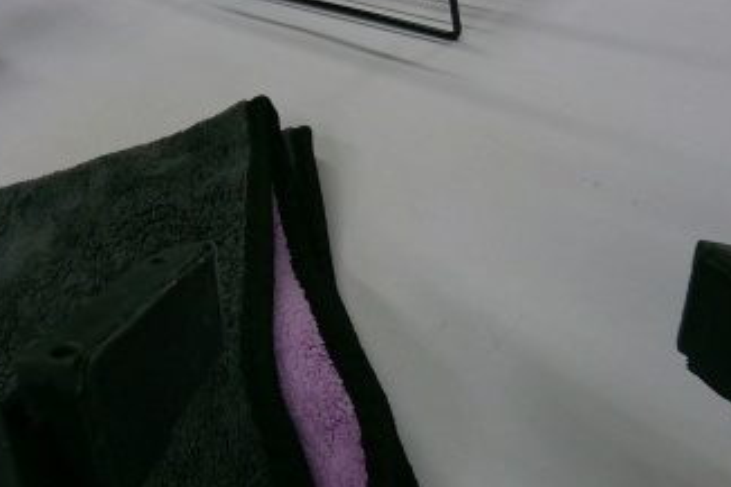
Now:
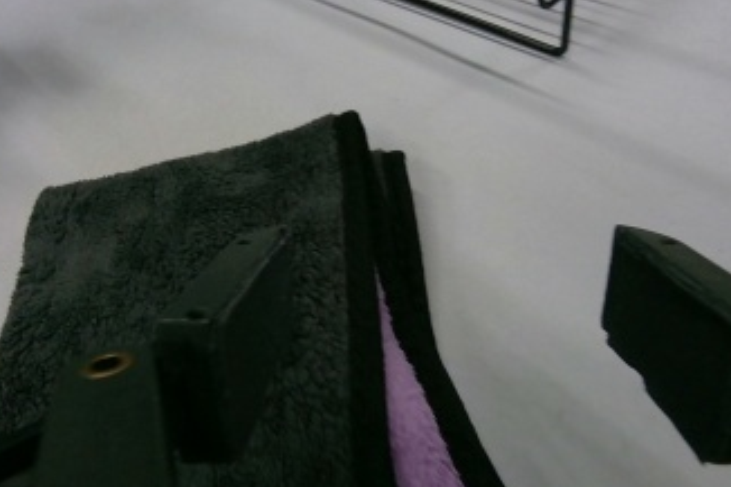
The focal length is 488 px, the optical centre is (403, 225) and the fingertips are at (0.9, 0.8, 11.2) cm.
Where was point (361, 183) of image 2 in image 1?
[266, 151]
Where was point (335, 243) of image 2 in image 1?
[239, 198]
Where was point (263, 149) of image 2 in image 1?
[186, 136]
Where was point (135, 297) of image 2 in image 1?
[69, 268]
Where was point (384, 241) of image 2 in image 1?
[286, 197]
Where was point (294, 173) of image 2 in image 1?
[212, 152]
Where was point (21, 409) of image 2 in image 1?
out of view
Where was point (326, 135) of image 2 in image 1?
[238, 117]
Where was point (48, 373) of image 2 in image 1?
out of view
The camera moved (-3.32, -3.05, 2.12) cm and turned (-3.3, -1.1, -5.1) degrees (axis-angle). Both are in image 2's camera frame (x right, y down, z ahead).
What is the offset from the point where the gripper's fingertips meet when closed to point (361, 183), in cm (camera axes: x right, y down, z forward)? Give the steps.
Same point in image 1: (266, 151)
Lens distortion: small
Without the rotation = (266, 151) rotated by (3.3, 1.1, 5.1) degrees = (283, 111)
Parallax in x = 283 - 361 = -78 px
Pixels from centre = 283 - 403 = -120 px
Depth = (focal length * move right - pixels from centre * move ahead) / parallax = (488 * (-3.32) - (-120) * 2.12) / (-78) = (-1620.16 - (-254.4)) / (-78) = -1365.76 / (-78) = 17.5 cm
Right of the camera = (x - centre x) * depth / focal length = (361 - 403) * 17.5 / 488 = -1.5 cm
Down from the camera = (y - centre y) * depth / focal length = (183 - 225) * 17.5 / 488 = -1.5 cm
Offset = (right, down, depth) - fingertips = (-1.5, -1.5, 17.5) - (0.9, 0.8, 11.2) = (-2.4, -2.3, 6.3) cm
Would the fingertips close on that exact spot? no
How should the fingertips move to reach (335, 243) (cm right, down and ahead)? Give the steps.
Same point in image 1: (239, 198)
Lens distortion: small
Without the rotation = (239, 198) rotated by (3.3, 1.1, 5.1) degrees = (253, 156)
Parallax in y = 156 - 243 = -87 px
Pixels from centre = 156 - 225 = -69 px
Depth = (focal length * move down - pixels from centre * move ahead) / parallax = (488 * (-3.05) - (-69) * 2.12) / (-87) = (-1488.4 - (-146.28)) / (-87) = -1342.12 / (-87) = 15.4 cm
Right of the camera = (x - centre x) * depth / focal length = (335 - 403) * 15.4 / 488 = -2.1 cm
Down from the camera = (y - centre y) * depth / focal length = (243 - 225) * 15.4 / 488 = 0.6 cm
Offset = (right, down, depth) - fingertips = (-2.1, 0.6, 15.4) - (0.9, 0.8, 11.2) = (-3.0, -0.2, 4.2) cm
Would the fingertips close on that exact spot? no
